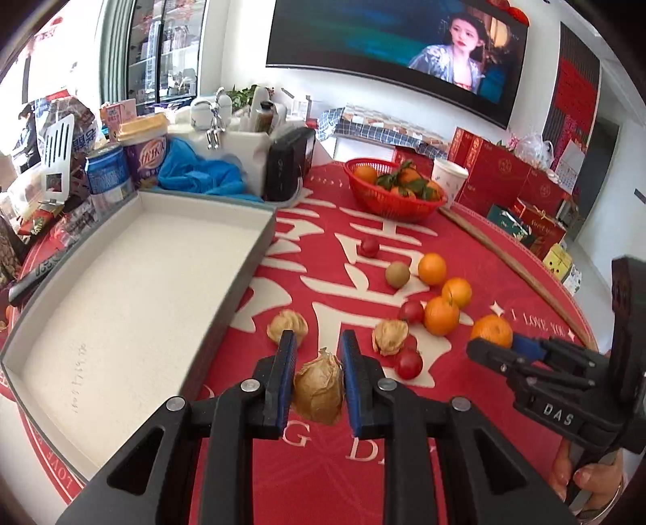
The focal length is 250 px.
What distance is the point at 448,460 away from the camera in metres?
0.050

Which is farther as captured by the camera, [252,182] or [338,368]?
[252,182]

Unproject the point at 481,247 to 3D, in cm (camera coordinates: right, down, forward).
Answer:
(27.1, -4.7, 34.2)

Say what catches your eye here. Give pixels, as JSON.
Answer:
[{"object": "empty tray", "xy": [259, 259]}]

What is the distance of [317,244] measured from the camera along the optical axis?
27.5 centimetres

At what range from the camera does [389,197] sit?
0.295 m

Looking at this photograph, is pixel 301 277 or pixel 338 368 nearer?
pixel 338 368

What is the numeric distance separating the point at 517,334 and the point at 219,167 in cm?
37.7

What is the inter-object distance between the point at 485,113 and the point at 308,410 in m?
2.050

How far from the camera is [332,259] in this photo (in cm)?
26.1

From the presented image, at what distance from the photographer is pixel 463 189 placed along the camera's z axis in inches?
47.17

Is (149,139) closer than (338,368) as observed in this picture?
No

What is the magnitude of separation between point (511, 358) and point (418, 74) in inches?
72.54

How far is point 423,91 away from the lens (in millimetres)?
1239

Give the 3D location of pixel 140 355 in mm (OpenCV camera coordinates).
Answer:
(-132, 60, 145)

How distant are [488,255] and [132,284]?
1.559 feet

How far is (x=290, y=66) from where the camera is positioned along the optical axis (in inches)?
50.51

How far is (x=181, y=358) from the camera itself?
0.154m
